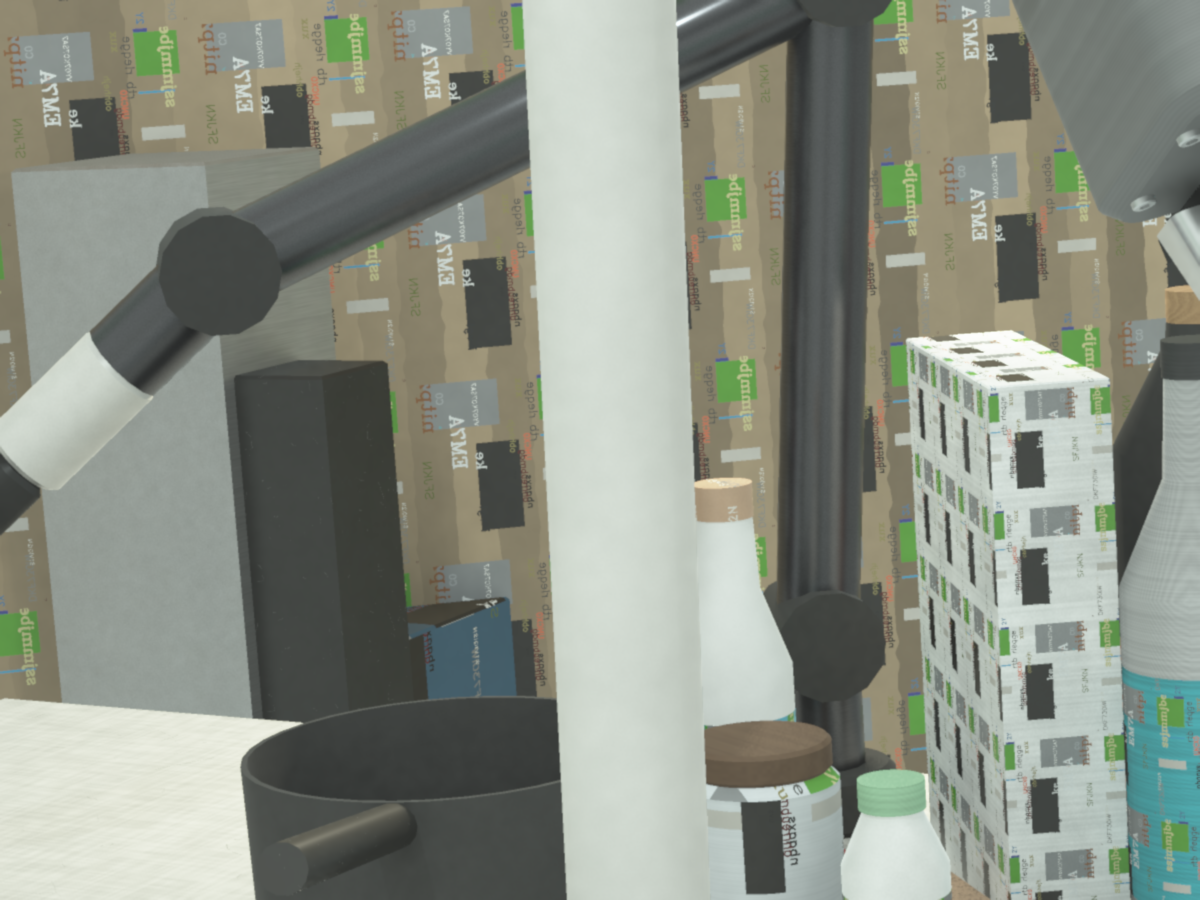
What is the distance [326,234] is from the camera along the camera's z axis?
4.997 ft

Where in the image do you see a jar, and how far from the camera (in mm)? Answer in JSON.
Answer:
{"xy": [773, 812], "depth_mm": 1350}

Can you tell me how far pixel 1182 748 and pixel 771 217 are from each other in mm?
2527

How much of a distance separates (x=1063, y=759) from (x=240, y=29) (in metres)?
2.479

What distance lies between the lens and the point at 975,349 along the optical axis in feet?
4.861

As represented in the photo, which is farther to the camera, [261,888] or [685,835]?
[261,888]

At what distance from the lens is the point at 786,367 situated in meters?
1.639

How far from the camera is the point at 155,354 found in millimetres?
1517

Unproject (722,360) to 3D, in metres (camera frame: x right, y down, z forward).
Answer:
(0.159, -0.116, 3.851)

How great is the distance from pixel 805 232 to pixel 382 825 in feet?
1.544

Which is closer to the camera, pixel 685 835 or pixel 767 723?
pixel 685 835

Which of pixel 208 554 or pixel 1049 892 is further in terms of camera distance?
pixel 208 554

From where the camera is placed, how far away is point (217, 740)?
6.461 ft

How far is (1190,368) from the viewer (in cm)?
134.2

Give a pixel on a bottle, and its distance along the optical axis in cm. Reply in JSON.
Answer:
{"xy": [894, 843], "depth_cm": 129.0}

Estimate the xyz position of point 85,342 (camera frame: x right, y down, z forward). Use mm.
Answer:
(-265, -55, 1527)

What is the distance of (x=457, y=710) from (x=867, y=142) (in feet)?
1.257

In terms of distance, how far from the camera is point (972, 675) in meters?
1.437

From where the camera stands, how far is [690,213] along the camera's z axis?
3816mm
